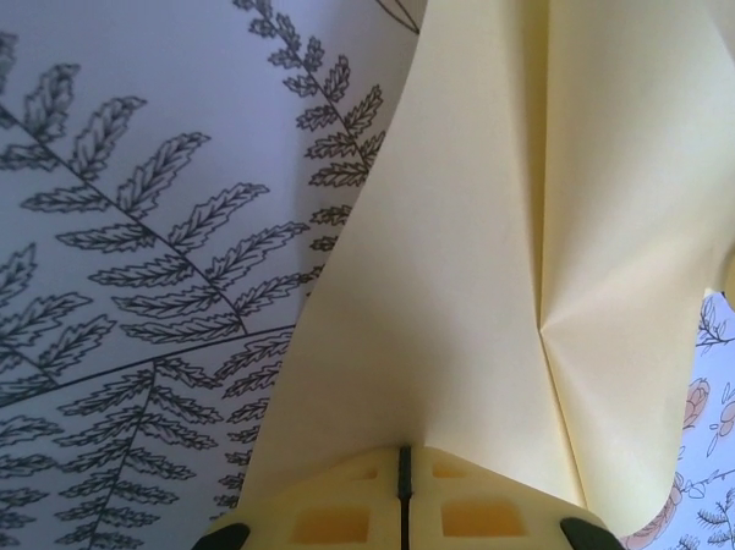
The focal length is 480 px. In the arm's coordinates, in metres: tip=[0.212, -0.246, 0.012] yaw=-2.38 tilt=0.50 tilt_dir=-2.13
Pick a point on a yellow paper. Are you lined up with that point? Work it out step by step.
Yellow paper: at (602, 171)
Going straight down, the gripper lands at: (402, 465)
Offset right in the picture: about 0.038 m
Offset up in the picture: about 0.055 m
Picture right, in the arm's axes = (cos(yaw), sin(yaw)) = (cos(-2.38), sin(-2.38)) = (-0.724, -0.690)
Picture up, in the arm's axes = (-sin(yaw), cos(yaw)) = (0.690, -0.724)
Move = offset right * picture right + offset up * picture up = 0.038 * (-0.724, -0.690) + 0.055 * (0.690, -0.724) = (0.010, -0.066) m
Goal = tip + move = (0.212, -0.246) + (0.010, -0.066) = (0.222, -0.312) m
Length of the move = sqrt(0.010^2 + (-0.066)^2) = 0.067 m
Lined up (within 0.02 m)? 0.067 >= 0.02, so no
